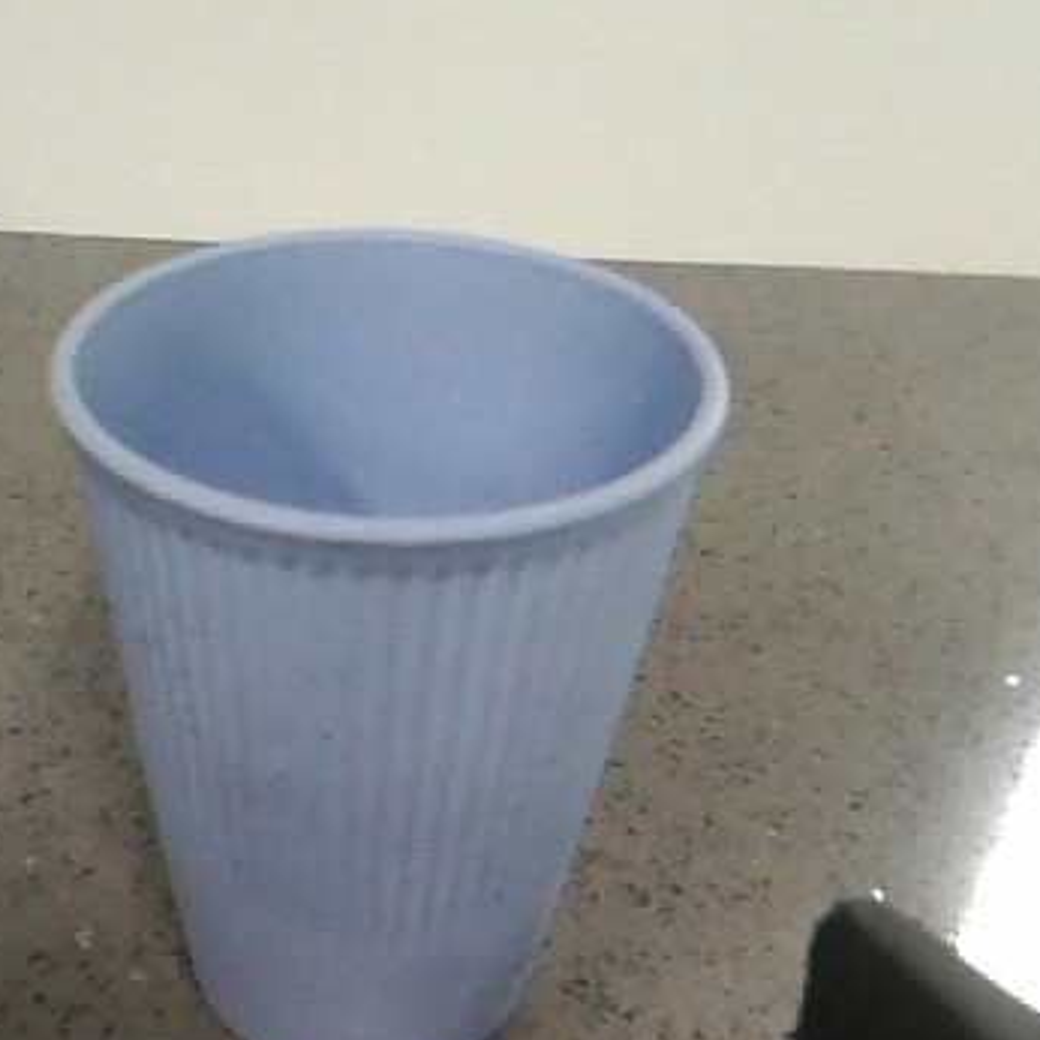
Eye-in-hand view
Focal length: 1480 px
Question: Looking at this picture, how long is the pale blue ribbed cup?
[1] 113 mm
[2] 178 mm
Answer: [1] 113 mm

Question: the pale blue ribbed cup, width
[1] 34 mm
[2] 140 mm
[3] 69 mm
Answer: [3] 69 mm

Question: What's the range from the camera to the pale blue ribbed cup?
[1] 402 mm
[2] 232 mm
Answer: [2] 232 mm

